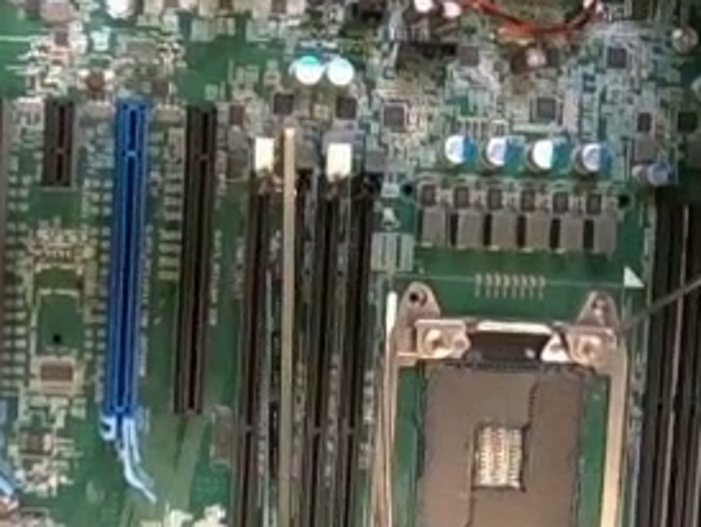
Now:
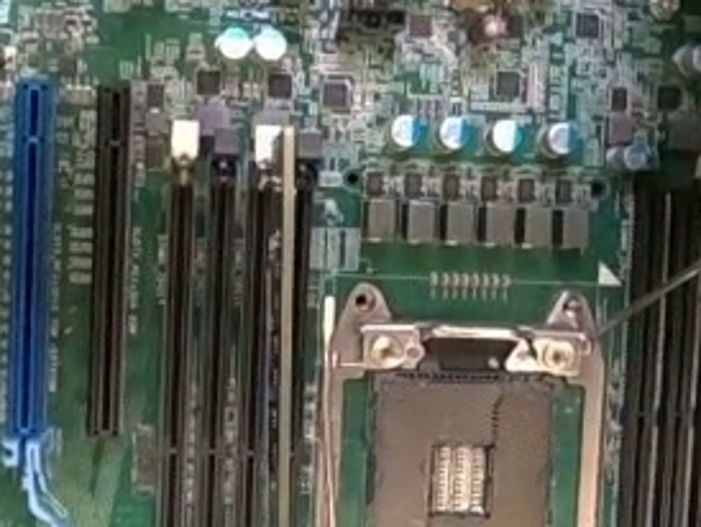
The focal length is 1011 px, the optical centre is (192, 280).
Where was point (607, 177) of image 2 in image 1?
[632, 191]
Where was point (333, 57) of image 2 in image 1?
[393, 83]
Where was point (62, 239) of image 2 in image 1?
[153, 240]
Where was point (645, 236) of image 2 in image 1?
[666, 244]
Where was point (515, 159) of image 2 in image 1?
[552, 175]
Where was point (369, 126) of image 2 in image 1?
[423, 144]
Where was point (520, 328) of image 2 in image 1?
[554, 324]
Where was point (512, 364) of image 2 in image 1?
[547, 355]
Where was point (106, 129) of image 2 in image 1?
[195, 144]
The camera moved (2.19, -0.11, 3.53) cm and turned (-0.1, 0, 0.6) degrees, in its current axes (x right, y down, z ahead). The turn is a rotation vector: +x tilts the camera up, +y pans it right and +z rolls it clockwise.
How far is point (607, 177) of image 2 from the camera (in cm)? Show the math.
Same point in image 1: (632, 191)
Lens distortion: small
Corrected for the turn = (632, 191) rotated by (0.1, 0, -0.6) degrees = (631, 185)
Shift in x = 631 - 607 = 24 px
Pixels from centre = 631 - 192 = 439 px
Depth = (focal length · move right - pixels from centre · move ahead) / shift = (1011 · 2.19 - 439 · 3.53) / 24 = (2214.09 - 1549.67) / 24 = 664.42 / 24 = 27.7 cm
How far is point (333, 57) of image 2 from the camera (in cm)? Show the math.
Same point in image 1: (393, 83)
Lens distortion: small
Corrected for the turn = (393, 83) rotated by (0.1, 0, -0.6) degrees = (391, 79)
Shift in x = 391 - 333 = 58 px
Pixels from centre = 391 - 192 = 199 px
Depth = (focal length · move right - pixels from centre · move ahead) / shift = (1011 · 2.19 - 199 · 3.53) / 58 = (2214.09 - 702.47) / 58 = 1511.62 / 58 = 26.1 cm
